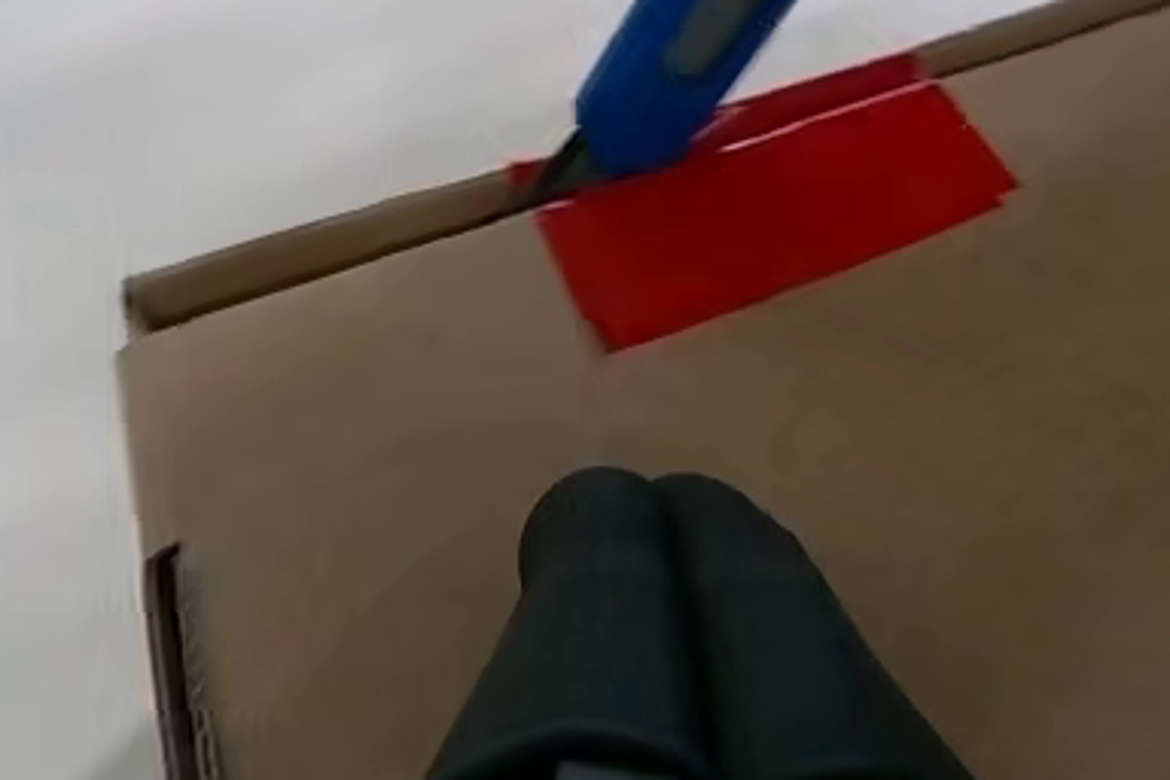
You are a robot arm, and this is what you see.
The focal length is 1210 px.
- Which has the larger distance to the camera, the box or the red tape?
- The red tape is further.
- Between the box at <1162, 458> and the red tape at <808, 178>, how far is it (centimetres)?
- Estimated: 4.9cm.
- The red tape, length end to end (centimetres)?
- Around 5.0cm long.
